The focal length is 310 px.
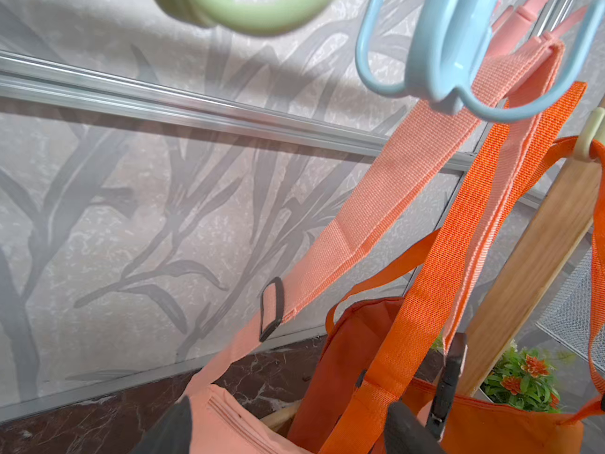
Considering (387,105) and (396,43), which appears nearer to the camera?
(396,43)

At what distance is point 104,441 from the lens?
37.9cm

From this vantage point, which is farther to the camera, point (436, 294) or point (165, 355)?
point (165, 355)

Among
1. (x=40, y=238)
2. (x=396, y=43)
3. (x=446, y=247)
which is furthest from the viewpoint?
(x=396, y=43)

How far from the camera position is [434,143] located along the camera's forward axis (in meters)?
0.181

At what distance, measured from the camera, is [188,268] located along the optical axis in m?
0.464

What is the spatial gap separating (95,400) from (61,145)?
325mm

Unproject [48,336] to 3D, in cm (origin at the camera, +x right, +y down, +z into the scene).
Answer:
(-33.0, 13.3, 38.8)

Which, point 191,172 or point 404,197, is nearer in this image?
point 404,197

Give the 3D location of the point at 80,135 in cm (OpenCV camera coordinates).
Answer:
(-23.0, -8.9, 31.8)

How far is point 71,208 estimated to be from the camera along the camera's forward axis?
1.122 ft

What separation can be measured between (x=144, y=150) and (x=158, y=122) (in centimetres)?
3.4

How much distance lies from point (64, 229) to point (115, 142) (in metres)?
0.112

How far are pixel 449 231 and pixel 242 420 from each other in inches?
10.58

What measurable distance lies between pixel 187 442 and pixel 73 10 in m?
0.347

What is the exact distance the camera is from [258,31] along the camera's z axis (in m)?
0.063

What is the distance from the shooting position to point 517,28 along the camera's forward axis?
181 mm

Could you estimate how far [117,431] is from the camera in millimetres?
392

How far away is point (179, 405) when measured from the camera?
0.087m

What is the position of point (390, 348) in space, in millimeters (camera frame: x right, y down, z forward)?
(79, 104, 286)

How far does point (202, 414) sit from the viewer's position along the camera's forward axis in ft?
1.035

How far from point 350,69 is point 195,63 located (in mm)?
223

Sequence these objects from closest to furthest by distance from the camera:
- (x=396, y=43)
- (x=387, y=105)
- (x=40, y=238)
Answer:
1. (x=40, y=238)
2. (x=396, y=43)
3. (x=387, y=105)
